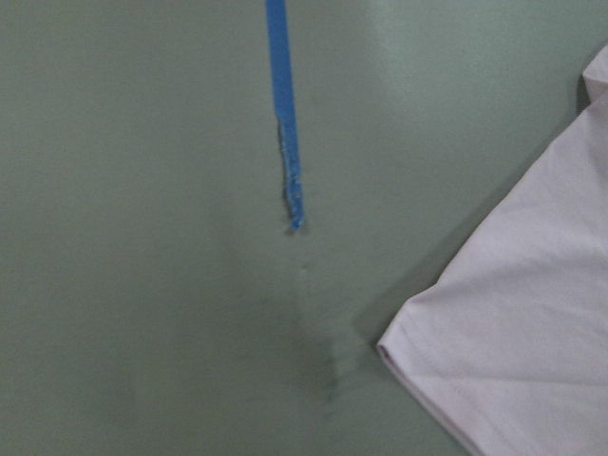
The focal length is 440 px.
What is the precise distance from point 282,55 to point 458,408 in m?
0.178

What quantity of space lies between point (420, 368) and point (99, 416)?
0.133 meters

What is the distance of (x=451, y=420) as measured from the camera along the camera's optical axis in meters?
0.192

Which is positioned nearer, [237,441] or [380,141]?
[237,441]

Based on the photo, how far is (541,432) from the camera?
198mm

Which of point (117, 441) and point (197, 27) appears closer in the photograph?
point (117, 441)

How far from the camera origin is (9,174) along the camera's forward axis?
18.2cm

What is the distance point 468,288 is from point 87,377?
6.57 inches

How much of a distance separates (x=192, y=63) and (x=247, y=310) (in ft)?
0.373

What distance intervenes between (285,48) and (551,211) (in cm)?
15.0

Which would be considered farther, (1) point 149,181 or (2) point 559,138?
(2) point 559,138

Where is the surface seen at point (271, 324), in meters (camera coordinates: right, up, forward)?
(-0.014, -0.040, 0.189)

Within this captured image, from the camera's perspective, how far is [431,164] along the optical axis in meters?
0.210

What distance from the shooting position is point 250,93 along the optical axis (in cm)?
20.2

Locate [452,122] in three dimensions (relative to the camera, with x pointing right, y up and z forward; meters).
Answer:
(0.072, 0.053, 0.215)

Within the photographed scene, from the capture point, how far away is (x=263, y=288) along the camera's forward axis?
0.624 ft

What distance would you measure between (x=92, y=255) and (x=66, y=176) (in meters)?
0.035

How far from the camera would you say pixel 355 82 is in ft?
0.691

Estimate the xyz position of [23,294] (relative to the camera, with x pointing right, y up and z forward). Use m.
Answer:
(-0.112, -0.025, 0.176)

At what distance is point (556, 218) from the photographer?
0.706 feet

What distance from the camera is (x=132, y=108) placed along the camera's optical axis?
193mm
